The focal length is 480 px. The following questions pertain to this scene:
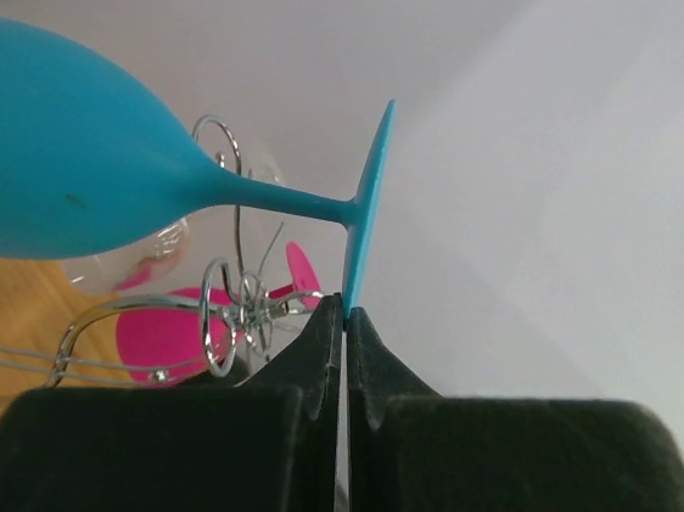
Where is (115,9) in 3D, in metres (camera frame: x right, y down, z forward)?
(-0.256, -0.279, 0.532)

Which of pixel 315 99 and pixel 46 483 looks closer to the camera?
pixel 46 483

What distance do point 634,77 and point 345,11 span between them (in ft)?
1.13

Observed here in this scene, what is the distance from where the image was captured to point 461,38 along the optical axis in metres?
0.53

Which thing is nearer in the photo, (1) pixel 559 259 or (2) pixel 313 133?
(2) pixel 313 133

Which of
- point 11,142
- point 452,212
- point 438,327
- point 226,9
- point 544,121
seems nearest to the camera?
point 11,142

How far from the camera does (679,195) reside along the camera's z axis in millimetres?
609

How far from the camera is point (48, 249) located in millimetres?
148

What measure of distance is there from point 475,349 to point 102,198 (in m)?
0.68

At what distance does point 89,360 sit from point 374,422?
65.6 cm

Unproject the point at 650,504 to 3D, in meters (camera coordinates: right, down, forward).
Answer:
(0.020, 0.016, 0.030)

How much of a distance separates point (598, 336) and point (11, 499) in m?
0.81

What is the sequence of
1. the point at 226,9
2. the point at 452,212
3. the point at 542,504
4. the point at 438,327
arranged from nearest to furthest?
the point at 542,504, the point at 226,9, the point at 452,212, the point at 438,327

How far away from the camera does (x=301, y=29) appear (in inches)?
21.21

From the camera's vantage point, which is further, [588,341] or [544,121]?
[588,341]

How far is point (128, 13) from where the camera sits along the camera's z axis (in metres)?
0.53

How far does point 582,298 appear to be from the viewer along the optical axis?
2.258 feet

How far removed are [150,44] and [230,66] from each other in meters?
0.09

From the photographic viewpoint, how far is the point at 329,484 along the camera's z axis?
6.2 cm

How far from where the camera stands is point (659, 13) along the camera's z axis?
1.680 ft

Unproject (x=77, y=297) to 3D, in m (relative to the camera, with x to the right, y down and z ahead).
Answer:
(-0.347, 0.054, 0.622)

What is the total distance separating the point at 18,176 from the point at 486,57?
0.53 metres

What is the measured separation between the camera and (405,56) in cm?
54.5
